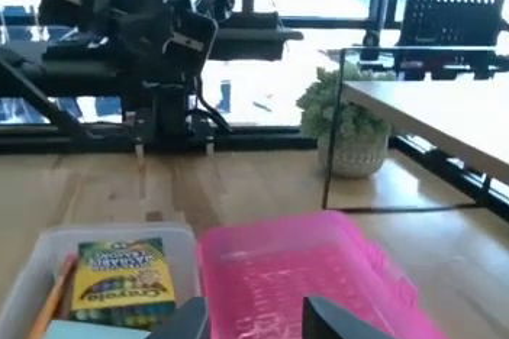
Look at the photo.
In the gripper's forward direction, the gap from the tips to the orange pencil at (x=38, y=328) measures 6.7 inches.
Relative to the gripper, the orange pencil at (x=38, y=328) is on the left.
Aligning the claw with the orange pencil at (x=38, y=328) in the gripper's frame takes 5.0 inches left and 4.3 inches down.
